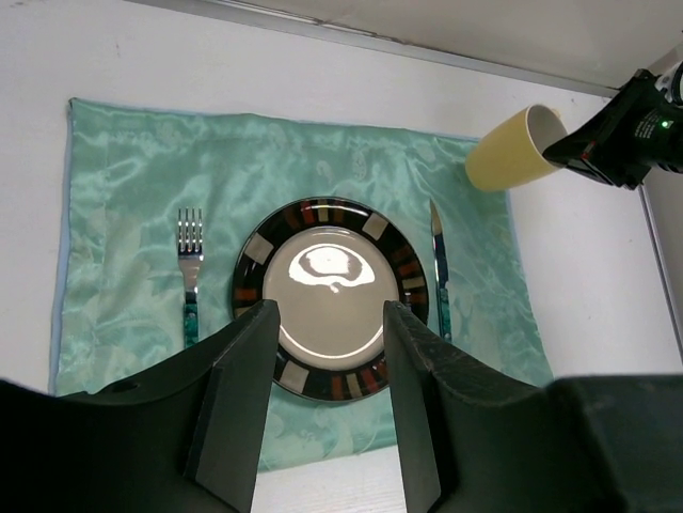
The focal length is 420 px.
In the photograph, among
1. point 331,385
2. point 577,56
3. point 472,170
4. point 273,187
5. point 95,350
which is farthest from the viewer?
point 577,56

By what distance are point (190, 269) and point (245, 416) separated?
345 mm

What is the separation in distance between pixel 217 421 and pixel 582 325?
633 mm

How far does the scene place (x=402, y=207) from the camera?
528 mm

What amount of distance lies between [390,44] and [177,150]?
1.133 feet

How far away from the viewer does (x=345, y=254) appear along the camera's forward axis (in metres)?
0.482

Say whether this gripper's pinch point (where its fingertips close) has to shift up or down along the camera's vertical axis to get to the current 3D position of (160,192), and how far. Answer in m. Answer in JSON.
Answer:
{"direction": "up", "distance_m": 0.088}

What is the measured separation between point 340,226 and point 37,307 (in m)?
0.306

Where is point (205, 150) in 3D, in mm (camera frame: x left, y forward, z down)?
(153, 457, -123)

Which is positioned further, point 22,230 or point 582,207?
point 582,207

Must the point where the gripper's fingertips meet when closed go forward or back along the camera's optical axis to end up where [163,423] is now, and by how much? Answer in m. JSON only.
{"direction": "back", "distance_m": 0.091}

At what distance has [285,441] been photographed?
41.6 centimetres

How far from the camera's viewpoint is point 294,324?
1.455ft

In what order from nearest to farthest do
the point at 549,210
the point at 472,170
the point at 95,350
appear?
the point at 95,350 < the point at 472,170 < the point at 549,210

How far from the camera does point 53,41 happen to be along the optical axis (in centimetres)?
43.4

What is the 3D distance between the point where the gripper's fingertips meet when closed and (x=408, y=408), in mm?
62

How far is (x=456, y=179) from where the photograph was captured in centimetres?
56.9

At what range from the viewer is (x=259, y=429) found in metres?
0.120

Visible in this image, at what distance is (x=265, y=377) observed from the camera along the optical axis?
4.95 inches

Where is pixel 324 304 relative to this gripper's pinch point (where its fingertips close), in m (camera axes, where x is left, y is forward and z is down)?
(0.016, 0.311, 0.029)

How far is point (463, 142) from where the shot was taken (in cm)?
59.0

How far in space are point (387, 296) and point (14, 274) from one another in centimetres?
36.8

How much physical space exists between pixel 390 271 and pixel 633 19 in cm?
55.3

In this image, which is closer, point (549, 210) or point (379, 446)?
point (379, 446)

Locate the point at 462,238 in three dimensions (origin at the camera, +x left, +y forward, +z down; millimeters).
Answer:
(-156, 551, -31)

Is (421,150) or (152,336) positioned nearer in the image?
(152,336)

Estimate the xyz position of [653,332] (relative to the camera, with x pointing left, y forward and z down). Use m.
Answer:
(-0.482, 0.644, 0.110)
